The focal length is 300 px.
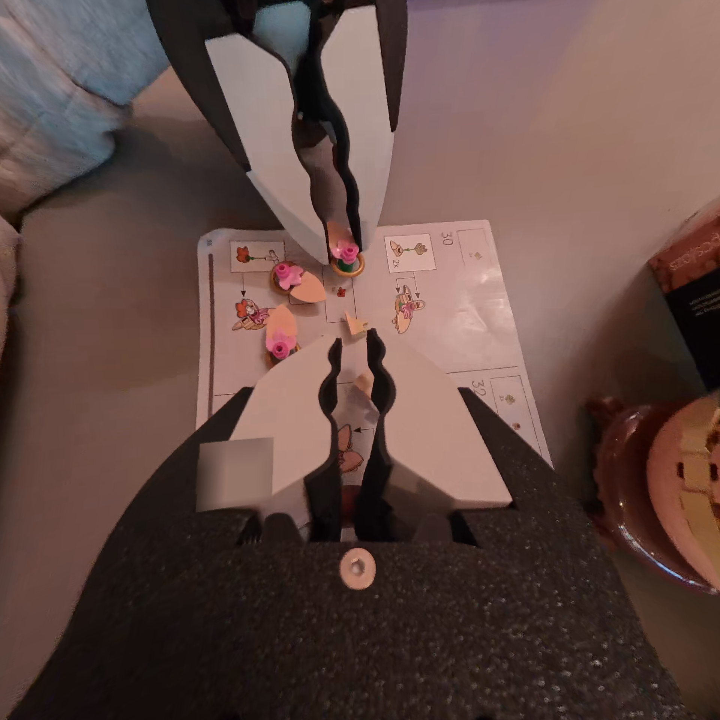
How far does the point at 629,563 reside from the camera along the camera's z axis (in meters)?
0.14

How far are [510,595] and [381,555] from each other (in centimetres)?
2.0

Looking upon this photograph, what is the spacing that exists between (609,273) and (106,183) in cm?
32.2

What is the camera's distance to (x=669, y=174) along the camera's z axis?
20.9 centimetres

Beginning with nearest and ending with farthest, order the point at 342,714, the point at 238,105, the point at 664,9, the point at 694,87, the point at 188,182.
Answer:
1. the point at 342,714
2. the point at 238,105
3. the point at 188,182
4. the point at 694,87
5. the point at 664,9

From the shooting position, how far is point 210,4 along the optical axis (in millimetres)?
104

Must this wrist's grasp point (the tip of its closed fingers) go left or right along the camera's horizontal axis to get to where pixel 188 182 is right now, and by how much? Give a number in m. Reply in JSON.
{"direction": "left", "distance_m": 0.109}

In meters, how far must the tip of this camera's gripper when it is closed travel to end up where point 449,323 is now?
0.06

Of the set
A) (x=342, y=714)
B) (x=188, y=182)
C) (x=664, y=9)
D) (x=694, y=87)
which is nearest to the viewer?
(x=342, y=714)

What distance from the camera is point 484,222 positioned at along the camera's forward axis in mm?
193

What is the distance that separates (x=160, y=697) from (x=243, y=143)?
159mm

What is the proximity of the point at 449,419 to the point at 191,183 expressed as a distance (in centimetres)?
21.7

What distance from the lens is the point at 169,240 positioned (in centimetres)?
18.3

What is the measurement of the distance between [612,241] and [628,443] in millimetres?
134

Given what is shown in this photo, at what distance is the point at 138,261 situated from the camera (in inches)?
7.02

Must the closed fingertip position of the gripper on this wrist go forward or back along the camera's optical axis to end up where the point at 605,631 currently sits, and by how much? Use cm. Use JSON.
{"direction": "back", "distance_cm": 9.7}

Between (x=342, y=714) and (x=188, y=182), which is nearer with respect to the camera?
(x=342, y=714)

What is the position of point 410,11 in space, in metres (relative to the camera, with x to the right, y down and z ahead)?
(0.041, -0.287, 0.249)

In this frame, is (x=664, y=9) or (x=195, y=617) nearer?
(x=195, y=617)

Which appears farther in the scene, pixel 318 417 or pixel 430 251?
pixel 430 251

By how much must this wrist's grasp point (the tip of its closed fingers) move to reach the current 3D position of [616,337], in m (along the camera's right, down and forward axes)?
(0.150, -0.003, 0.031)

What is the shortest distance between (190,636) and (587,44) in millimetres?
414

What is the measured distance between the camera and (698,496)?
95 mm

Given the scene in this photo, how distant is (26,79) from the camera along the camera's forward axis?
0.469 ft

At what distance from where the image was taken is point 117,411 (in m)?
0.15

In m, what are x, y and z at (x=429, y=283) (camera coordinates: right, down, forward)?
(0.042, -0.046, 0.180)

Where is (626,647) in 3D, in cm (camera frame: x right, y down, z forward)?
(3.9, 4.2, 4.5)
